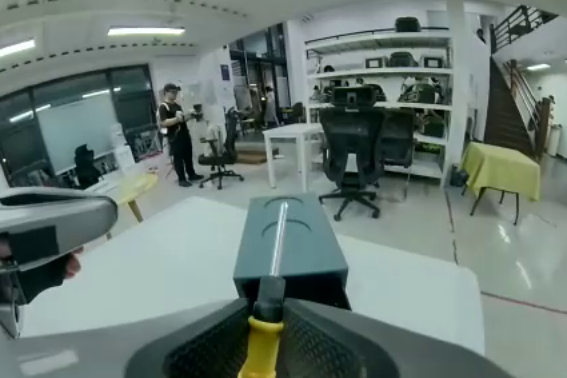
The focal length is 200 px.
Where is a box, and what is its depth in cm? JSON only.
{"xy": [291, 251], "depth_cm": 28.1}
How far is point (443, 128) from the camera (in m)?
2.026
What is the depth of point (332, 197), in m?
2.070
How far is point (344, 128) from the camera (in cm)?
144.3
